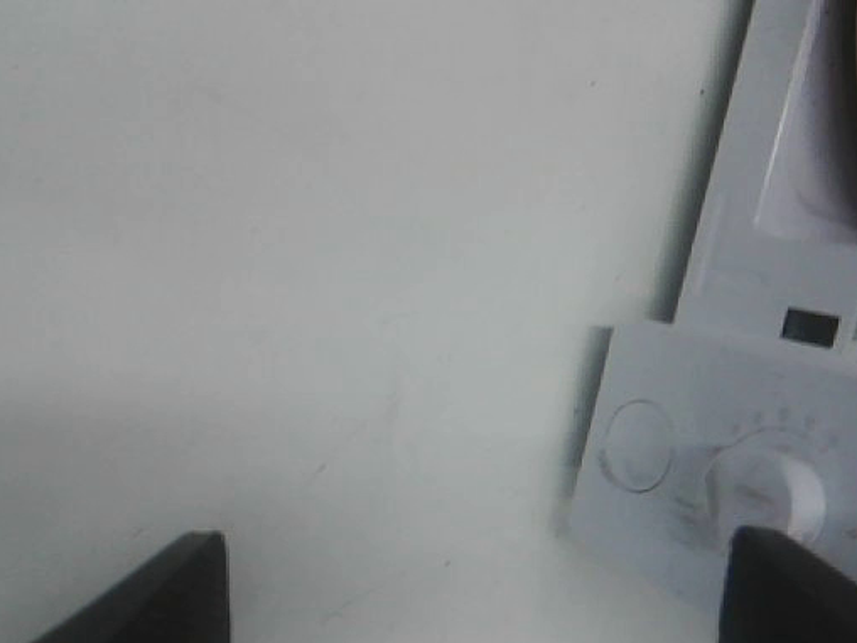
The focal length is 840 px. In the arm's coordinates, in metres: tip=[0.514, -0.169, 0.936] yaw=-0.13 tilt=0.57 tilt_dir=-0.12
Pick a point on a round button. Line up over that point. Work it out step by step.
Round button: at (636, 451)
Spot straight below the gripper: (148, 296)
Offset right in the picture ≈ 0.168 m
Offset up in the picture ≈ -0.077 m
Picture right, in the arm's axes = (cos(yaw), sin(yaw)) = (cos(-0.13), sin(-0.13)) = (0.992, -0.130)
Picture up, in the arm's axes = (-sin(yaw), cos(yaw)) = (0.130, 0.992)
Move = offset right × picture right + offset up × picture up = 0.168 × (0.992, -0.130) + (-0.077) × (0.130, 0.992) = (0.157, -0.098) m
New position = tip + move = (0.514, -0.169) + (0.157, -0.098) = (0.671, -0.267) m
Length of the move = √(0.157² + (-0.098)²) = 0.185 m
Lined up before moving (within 0.02 m)? 0.185 ≥ 0.02, so no
